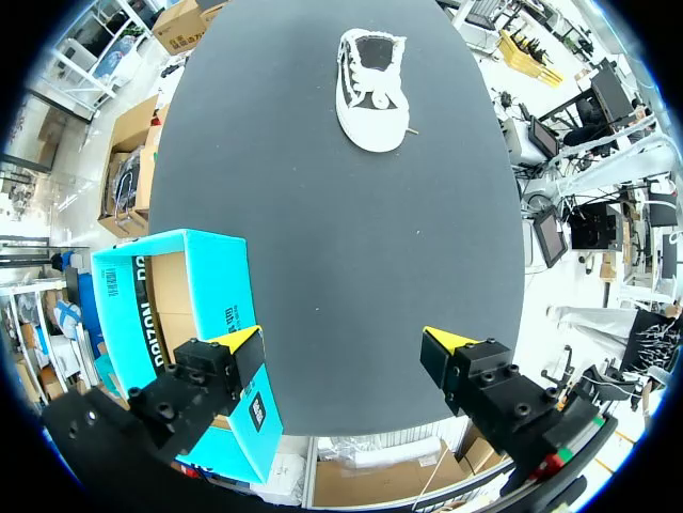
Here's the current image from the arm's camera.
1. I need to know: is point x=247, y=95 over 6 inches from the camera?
Yep
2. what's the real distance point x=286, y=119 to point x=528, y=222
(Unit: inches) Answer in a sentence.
Point x=528, y=222 lies at a distance from point x=286, y=119 of about 43 inches.
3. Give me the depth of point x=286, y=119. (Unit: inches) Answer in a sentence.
Seen from the camera, point x=286, y=119 lies at a depth of 12 inches.
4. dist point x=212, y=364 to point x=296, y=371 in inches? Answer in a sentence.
The distance of point x=212, y=364 from point x=296, y=371 is about 11 inches.
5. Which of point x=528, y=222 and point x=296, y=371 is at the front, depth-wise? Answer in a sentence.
Of point x=528, y=222 and point x=296, y=371, nearest the camera position is point x=296, y=371.
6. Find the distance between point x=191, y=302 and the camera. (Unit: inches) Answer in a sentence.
The distance from the camera to point x=191, y=302 comes out to 7 inches.
